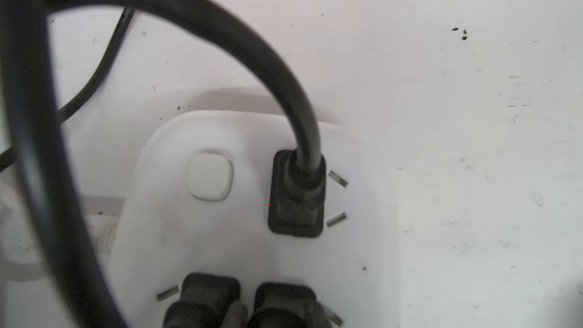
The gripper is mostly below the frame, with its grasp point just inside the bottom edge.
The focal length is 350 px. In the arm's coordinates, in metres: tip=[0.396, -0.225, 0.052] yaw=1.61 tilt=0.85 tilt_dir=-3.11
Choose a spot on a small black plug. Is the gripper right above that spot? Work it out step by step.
Small black plug: at (297, 195)
Going straight down, the gripper lands at: (273, 319)
Offset right in the picture ≈ 0.007 m
Offset up in the picture ≈ 0.032 m
Picture right, in the arm's axes = (cos(yaw), sin(yaw)) = (cos(1.61), sin(1.61)) = (-0.039, 0.999)
Picture up, in the arm's axes = (-sin(yaw), cos(yaw)) = (-0.999, -0.039)
Move = offset right * picture right + offset up * picture up = 0.007 * (-0.039, 0.999) + 0.032 * (-0.999, -0.039) = (-0.032, 0.006) m
Goal = tip + move = (0.396, -0.225) + (-0.032, 0.006) = (0.364, -0.219) m
Distance to move = sqrt((-0.032)^2 + 0.006^2) = 0.033 m
Lined up (within 0.02 m)? 0.033 >= 0.02, so no
